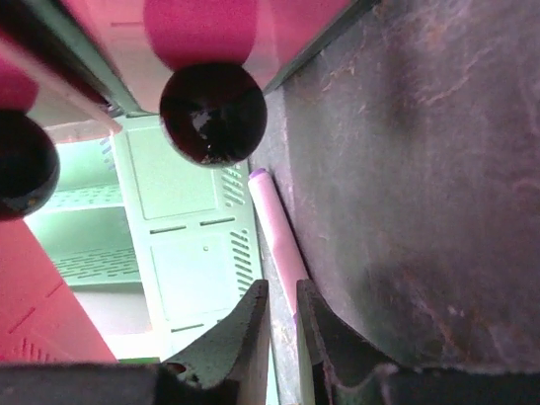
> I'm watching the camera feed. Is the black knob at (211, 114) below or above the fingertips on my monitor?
The black knob at (211, 114) appears above the fingertips in the picture.
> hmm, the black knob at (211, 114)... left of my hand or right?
Looks like left.
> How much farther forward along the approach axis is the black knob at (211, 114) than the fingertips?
The black knob at (211, 114) is 1.8 centimetres ahead.
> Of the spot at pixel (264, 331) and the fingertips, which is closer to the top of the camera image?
The fingertips are nearer the top of the camera image than the spot at pixel (264, 331).
